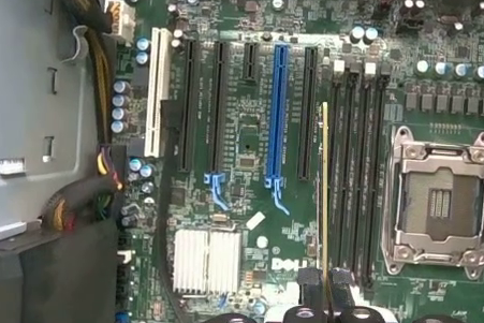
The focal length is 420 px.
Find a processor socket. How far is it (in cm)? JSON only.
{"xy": [440, 185], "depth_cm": 29.0}
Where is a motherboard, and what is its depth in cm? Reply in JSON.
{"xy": [378, 99], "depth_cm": 28.9}
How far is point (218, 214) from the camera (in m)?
0.29
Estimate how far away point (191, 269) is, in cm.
28.7
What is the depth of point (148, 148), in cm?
28.0
